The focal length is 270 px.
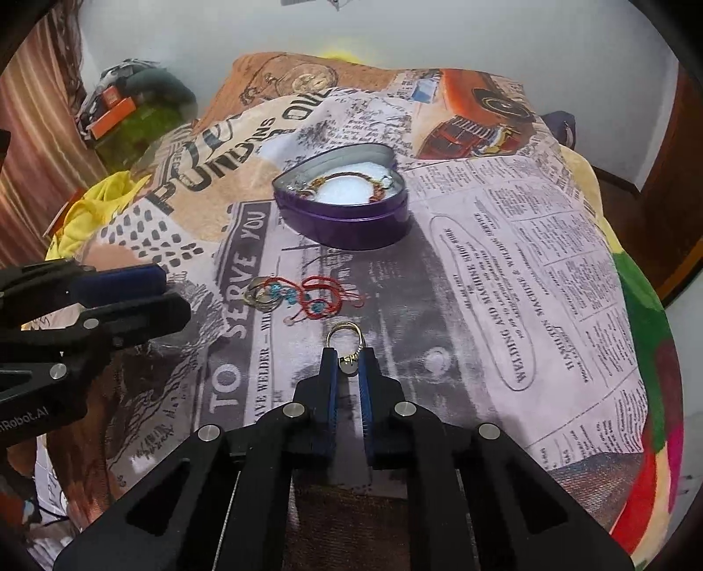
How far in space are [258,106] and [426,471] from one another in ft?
1.39

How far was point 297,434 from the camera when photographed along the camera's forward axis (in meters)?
0.07

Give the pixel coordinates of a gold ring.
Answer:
(344, 340)

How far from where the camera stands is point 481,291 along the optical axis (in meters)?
0.14

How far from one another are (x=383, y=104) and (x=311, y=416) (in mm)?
341

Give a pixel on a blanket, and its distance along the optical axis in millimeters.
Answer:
(505, 272), 142 millimeters

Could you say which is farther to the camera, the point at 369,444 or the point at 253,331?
the point at 253,331

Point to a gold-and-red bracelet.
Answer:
(348, 179)

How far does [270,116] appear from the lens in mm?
301

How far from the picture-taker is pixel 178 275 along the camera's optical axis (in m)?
0.15

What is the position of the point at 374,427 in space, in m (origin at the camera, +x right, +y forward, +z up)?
(0.009, 0.073, -0.041)

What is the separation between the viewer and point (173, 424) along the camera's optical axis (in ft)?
0.32

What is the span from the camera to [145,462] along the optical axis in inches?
3.16

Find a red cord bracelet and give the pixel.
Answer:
(320, 298)

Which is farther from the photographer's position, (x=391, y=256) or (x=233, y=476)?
(x=391, y=256)

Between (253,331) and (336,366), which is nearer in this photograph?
(336,366)

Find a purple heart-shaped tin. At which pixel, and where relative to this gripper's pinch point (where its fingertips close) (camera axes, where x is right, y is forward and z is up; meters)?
[348, 219], offset (0.002, 0.029, 0.078)

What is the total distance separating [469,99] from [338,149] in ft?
1.46

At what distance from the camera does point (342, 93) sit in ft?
0.93

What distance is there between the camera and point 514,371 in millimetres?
103

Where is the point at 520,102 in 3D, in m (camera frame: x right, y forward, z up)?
(0.398, 0.398, 0.422)

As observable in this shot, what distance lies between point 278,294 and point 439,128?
0.25 meters
